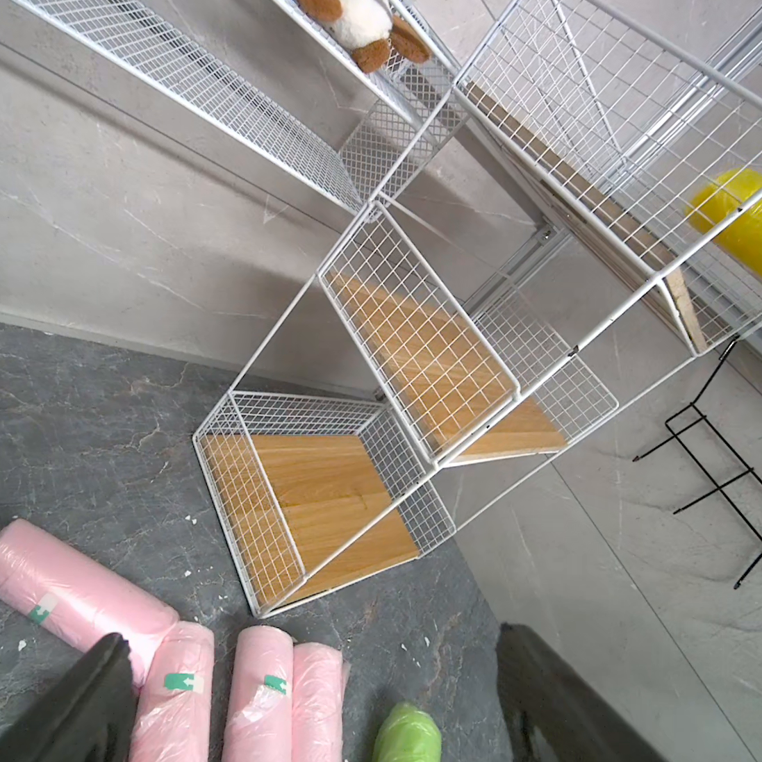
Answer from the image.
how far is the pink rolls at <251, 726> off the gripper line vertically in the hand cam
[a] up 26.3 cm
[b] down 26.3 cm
[b]
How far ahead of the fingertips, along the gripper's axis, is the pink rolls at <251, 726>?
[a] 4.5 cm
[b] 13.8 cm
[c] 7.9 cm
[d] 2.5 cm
[b]
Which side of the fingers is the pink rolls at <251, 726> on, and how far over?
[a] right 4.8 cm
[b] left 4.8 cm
[b]
